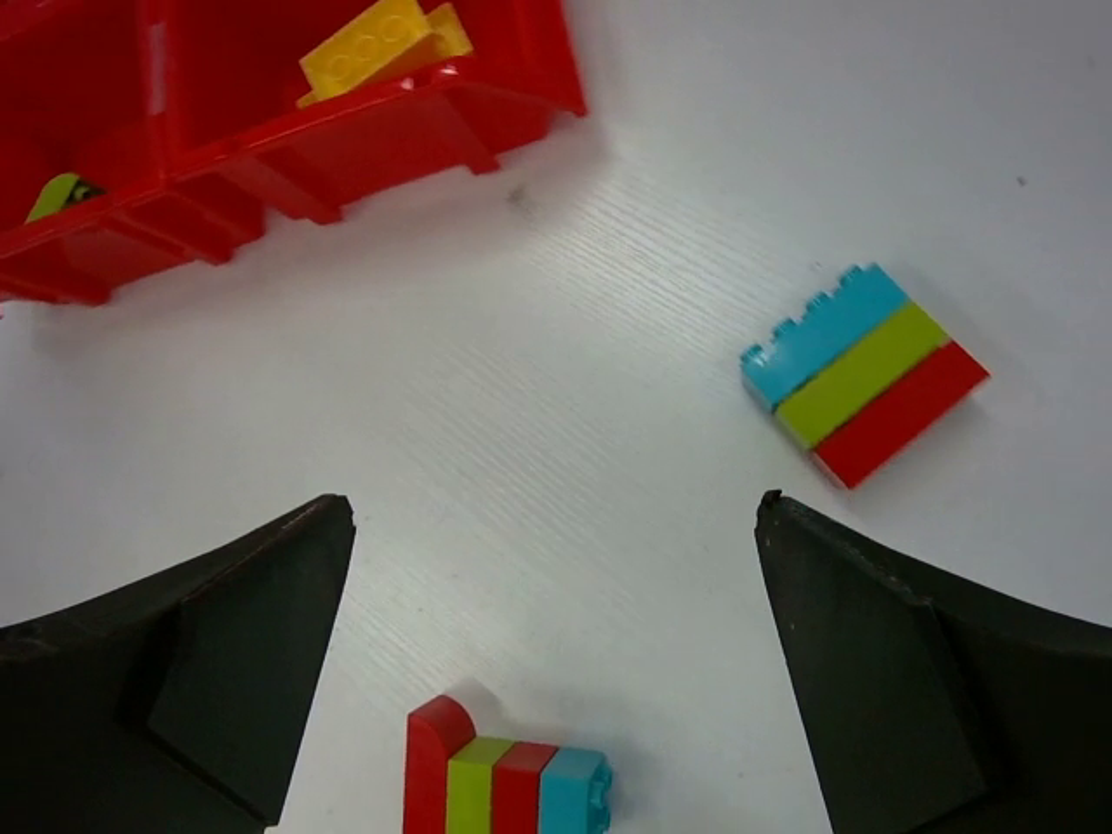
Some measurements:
The camera is separated from the yellow lego at [388, 42] by 322 millimeters.
The span of the lime green lego at [909, 337] from edge to edge is 19 millimeters.
The physical length of the lime green lego at [909, 337] comes to roughly 64 millimeters.
Between the red tray and the lime green lego at [909, 337], the one lying at greater depth is the red tray.
